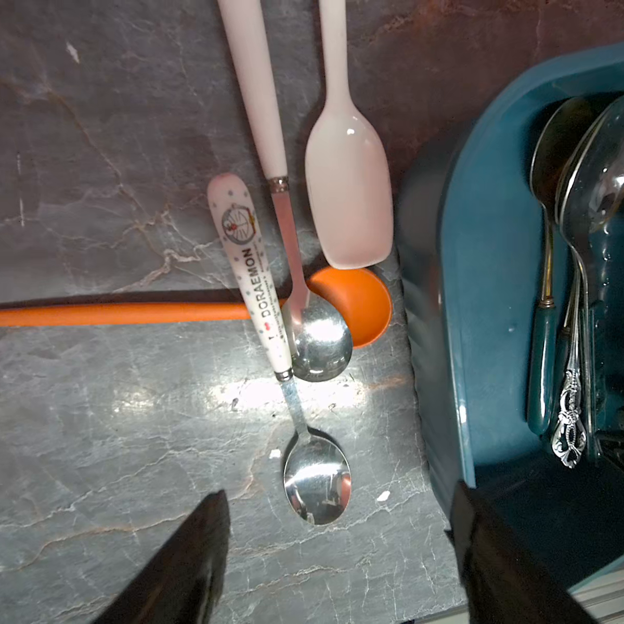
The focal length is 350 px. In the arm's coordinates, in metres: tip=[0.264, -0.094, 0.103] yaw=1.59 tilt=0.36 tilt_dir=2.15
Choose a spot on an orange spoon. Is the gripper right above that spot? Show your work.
Orange spoon: pixel (106, 314)
Going straight down, the gripper lands at: (292, 379)
Offset right in the picture ≈ -0.073 m
Offset up in the picture ≈ 0.034 m
Picture right, in the arm's axes = (cos(yaw), sin(yaw)) = (cos(1.59), sin(1.59)) = (-0.019, 1.000)
Picture up, in the arm's axes = (-sin(yaw), cos(yaw)) = (-1.000, -0.019)
Move = offset right * picture right + offset up * picture up = -0.073 * (-0.019, 1.000) + 0.034 * (-1.000, -0.019) = (-0.033, -0.074) m
New position = tip + move = (0.264, -0.094) + (-0.033, -0.074) = (0.231, -0.168) m
Distance to move = sqrt((-0.033)^2 + (-0.074)^2) = 0.081 m
Lined up (within 0.02 m)? 0.081 >= 0.02, so no
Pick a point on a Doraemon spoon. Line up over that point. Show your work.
Doraemon spoon: pixel (263, 319)
Going straight down, the gripper lands at: (292, 379)
Offset right in the picture ≈ -0.012 m
Offset up in the picture ≈ 0.031 m
Picture right, in the arm's axes = (cos(yaw), sin(yaw)) = (cos(1.59), sin(1.59)) = (-0.019, 1.000)
Picture up, in the arm's axes = (-sin(yaw), cos(yaw)) = (-1.000, -0.019)
Move = offset right * picture right + offset up * picture up = -0.012 * (-0.019, 1.000) + 0.031 * (-1.000, -0.019) = (-0.031, -0.013) m
New position = tip + move = (0.264, -0.094) + (-0.031, -0.013) = (0.233, -0.107) m
Distance to move = sqrt((-0.031)^2 + (-0.013)^2) = 0.034 m
Lined up already (within 0.02 m)? 0.034 >= 0.02, so no
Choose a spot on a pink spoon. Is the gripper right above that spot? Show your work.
Pink spoon: pixel (350, 194)
Going straight down, the gripper lands at: (292, 379)
Offset right in the picture ≈ 0.029 m
Offset up in the picture ≈ 0.078 m
Picture right, in the arm's axes = (cos(yaw), sin(yaw)) = (cos(1.59), sin(1.59)) = (-0.019, 1.000)
Picture up, in the arm's axes = (-sin(yaw), cos(yaw)) = (-1.000, -0.019)
Move = offset right * picture right + offset up * picture up = 0.029 * (-0.019, 1.000) + 0.078 * (-1.000, -0.019) = (-0.079, 0.028) m
New position = tip + move = (0.264, -0.094) + (-0.079, 0.028) = (0.185, -0.066) m
Distance to move = sqrt((-0.079)^2 + 0.028^2) = 0.084 m
Lined up (within 0.02 m)? 0.084 >= 0.02, so no
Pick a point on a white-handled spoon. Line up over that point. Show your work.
White-handled spoon: pixel (268, 135)
Going straight down, the gripper lands at: (292, 379)
Offset right in the picture ≈ -0.005 m
Offset up in the picture ≈ 0.099 m
Picture right, in the arm's axes = (cos(yaw), sin(yaw)) = (cos(1.59), sin(1.59)) = (-0.019, 1.000)
Picture up, in the arm's axes = (-sin(yaw), cos(yaw)) = (-1.000, -0.019)
Move = offset right * picture right + offset up * picture up = -0.005 * (-0.019, 1.000) + 0.099 * (-1.000, -0.019) = (-0.099, -0.007) m
New position = tip + move = (0.264, -0.094) + (-0.099, -0.007) = (0.165, -0.101) m
Distance to move = sqrt((-0.099)^2 + (-0.007)^2) = 0.099 m
Lined up already (within 0.02 m)? 0.099 >= 0.02, so no
